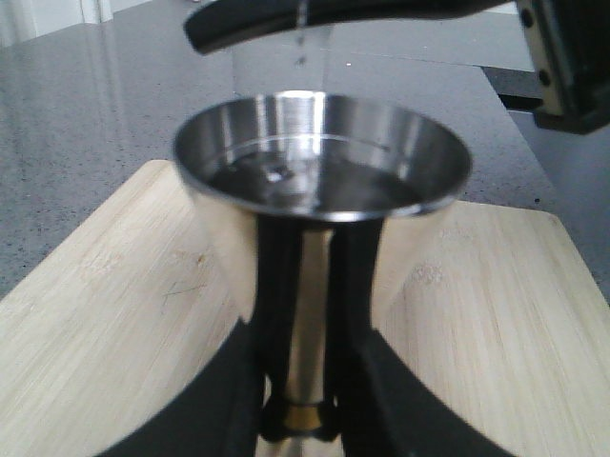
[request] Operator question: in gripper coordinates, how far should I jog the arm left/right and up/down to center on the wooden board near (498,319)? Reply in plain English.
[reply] Move the gripper 9.2 cm right and 5.4 cm down.
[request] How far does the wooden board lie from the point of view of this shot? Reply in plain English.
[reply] I'd estimate 22.2 cm.
